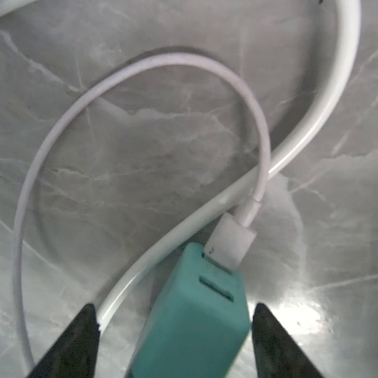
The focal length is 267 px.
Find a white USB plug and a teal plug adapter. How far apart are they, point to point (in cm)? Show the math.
White USB plug: pixel (229, 246), depth ~ 9.8 cm
Teal plug adapter: pixel (194, 322), depth ~ 7.8 cm
Gap in the image plane ~ 2.1 cm
Depth gap = 9.8 - 7.8 = 2.0 cm
Distance = sqrt(gap in the image plane**2 + depth gap**2) = sqrt(2.1**2 + 2.0**2) = 2.9 cm
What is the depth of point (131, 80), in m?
0.113
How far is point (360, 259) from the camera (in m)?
0.105
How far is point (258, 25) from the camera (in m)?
0.101
